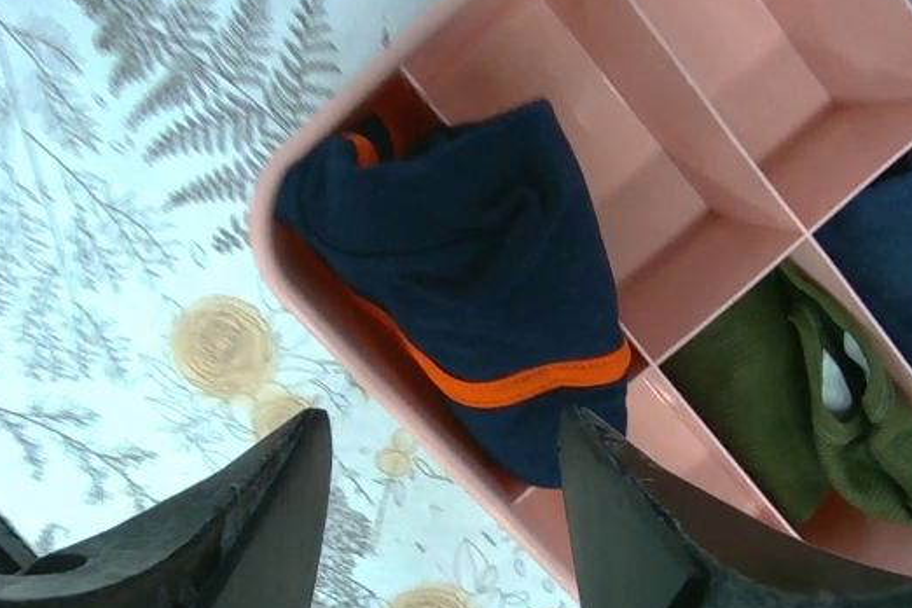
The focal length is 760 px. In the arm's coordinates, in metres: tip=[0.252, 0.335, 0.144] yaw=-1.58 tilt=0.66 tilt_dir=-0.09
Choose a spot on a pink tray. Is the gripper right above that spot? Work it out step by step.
Pink tray: at (710, 25)
Spot straight below the gripper: (432, 360)
Error right in the picture ≈ 0.105 m
Error up in the picture ≈ 0.100 m
Picture right, in the arm's axes = (cos(yaw), sin(yaw)) = (cos(-1.58), sin(-1.58)) = (-0.009, -1.000)
Picture up, in the arm's axes = (-sin(yaw), cos(yaw)) = (1.000, -0.009)
Move = error right × picture right + error up × picture up = 0.105 × (-0.009, -1.000) + 0.100 × (1.000, -0.009) = (0.099, -0.106) m
Goal = tip + move = (0.252, 0.335) + (0.099, -0.106) = (0.351, 0.229) m
Length of the move = √(0.099² + (-0.106)²) = 0.145 m
Lined up (within 0.02 m)? 0.145 ≥ 0.02, so no
